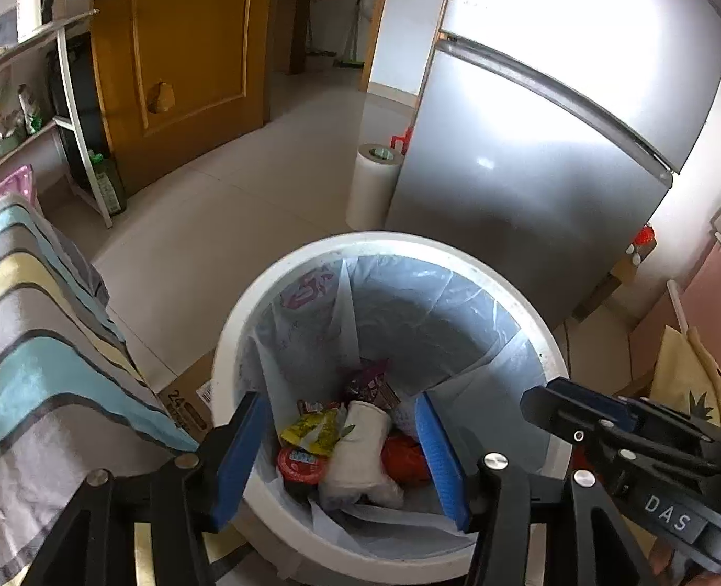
Q1. Which is farther out, the red wrapper at (404, 457) or the white paper roll at (370, 185)?
[A] the white paper roll
[B] the red wrapper
A1. A

Q2. Depth comparison between the yellow wrapper at (313, 428) and the white round trash bin at (234, 331): which is farther?
[A] the yellow wrapper
[B] the white round trash bin
A2. A

Q3. how far away is the pink packet at (370, 381) from the camera in this shot
[A] 0.347 m
[B] 0.735 m
A3. A

Q4. Is the red lid at (298, 465) less than 0.17 m away from where the picture was taken?
[A] Yes
[B] No
A4. B

Q5. Of the silver fridge at (527, 175) and the white crumpled wad at (362, 452), which one is farther from the camera?
[A] the silver fridge
[B] the white crumpled wad
A5. A

Q6. How much distance separates the camera from the spot at pixel (274, 186)?
[A] 2.038 m
[B] 3.832 m
[C] 1.084 m
A6. C

Q7. nearer the camera? the spot at pixel (419, 79) or the spot at pixel (491, 421)
[A] the spot at pixel (491, 421)
[B] the spot at pixel (419, 79)
A7. A

